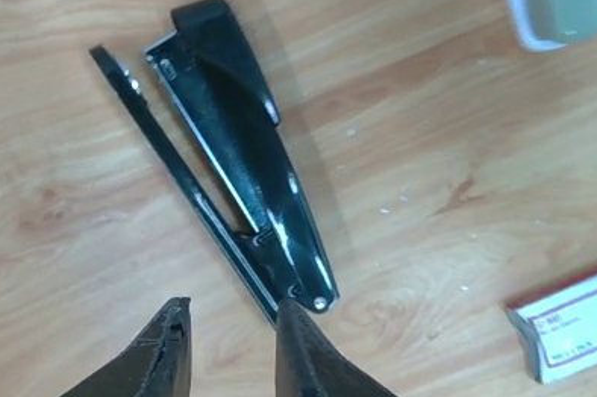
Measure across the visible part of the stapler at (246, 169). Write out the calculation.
Actual size: about 13.8 cm
Edge pixels: (164, 38), (331, 305)
Apparent size = sqrt((331 - 164)^2 + (305 - 38)^2) = 315 px
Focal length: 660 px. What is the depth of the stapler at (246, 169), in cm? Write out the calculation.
Distance from the camera = focal length * actual size / apparent size = 660 * 13.8 / 315 = 28.9 cm
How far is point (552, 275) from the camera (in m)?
0.31
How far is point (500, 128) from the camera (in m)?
0.31
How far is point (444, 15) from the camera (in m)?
0.30
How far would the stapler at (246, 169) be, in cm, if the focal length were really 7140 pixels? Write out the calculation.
Distance from the camera = focal length * actual size / apparent size = 7140 * 13.8 / 315 = 312.8 cm
